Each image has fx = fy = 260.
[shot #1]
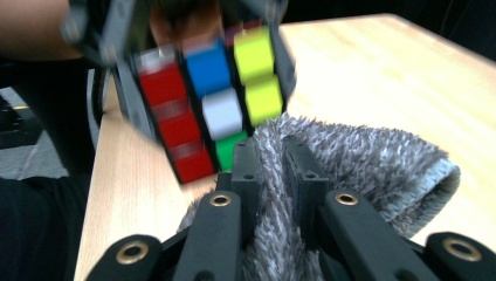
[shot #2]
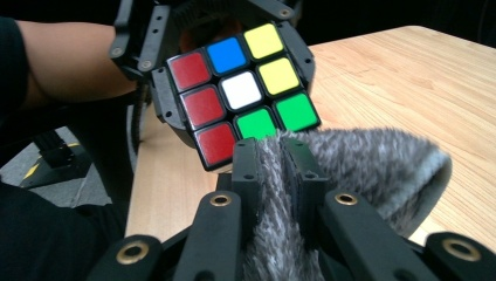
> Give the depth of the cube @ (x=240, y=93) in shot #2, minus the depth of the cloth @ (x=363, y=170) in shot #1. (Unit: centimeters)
4.1 centimetres
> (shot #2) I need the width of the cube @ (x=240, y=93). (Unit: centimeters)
1.6 centimetres
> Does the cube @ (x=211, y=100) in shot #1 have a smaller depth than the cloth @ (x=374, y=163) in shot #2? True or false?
false
